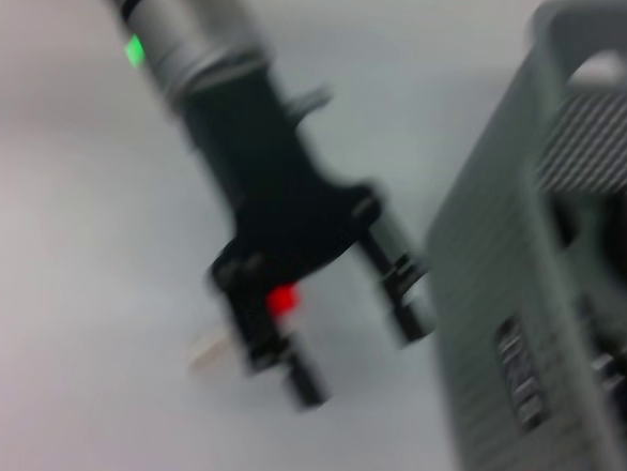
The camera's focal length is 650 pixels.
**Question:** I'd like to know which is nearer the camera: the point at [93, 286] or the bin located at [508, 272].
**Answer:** Closer: the bin located at [508, 272]

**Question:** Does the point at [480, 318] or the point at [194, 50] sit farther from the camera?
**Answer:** That would be the point at [480, 318].

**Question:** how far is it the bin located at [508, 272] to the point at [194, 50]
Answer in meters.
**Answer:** I'd say 0.20 meters.

